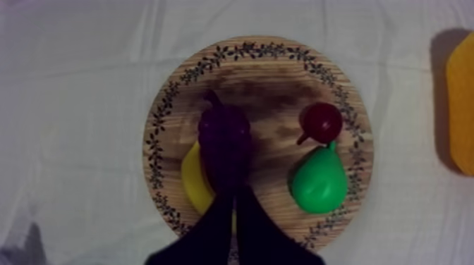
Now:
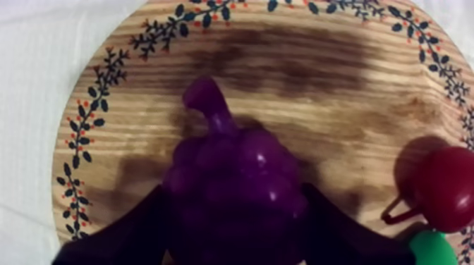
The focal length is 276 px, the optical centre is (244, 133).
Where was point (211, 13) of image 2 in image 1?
[212, 64]
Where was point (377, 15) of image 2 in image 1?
[281, 53]
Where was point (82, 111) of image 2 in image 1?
[159, 108]
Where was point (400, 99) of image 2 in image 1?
[296, 88]
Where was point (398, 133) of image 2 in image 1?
[298, 103]
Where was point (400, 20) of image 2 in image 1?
[293, 53]
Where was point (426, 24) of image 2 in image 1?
[307, 51]
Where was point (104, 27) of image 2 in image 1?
[165, 72]
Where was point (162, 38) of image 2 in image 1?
[193, 75]
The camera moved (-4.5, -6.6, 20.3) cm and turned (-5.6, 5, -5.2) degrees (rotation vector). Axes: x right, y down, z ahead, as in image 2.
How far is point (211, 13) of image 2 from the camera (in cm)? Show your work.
In image 1: (212, 64)
Lens distortion: too large to triangulate
Depth by eye ≈ 13.6 cm
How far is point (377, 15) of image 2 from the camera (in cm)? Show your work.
In image 1: (281, 53)
Lens distortion: too large to triangulate
Depth by eye ≈ 13.0 cm
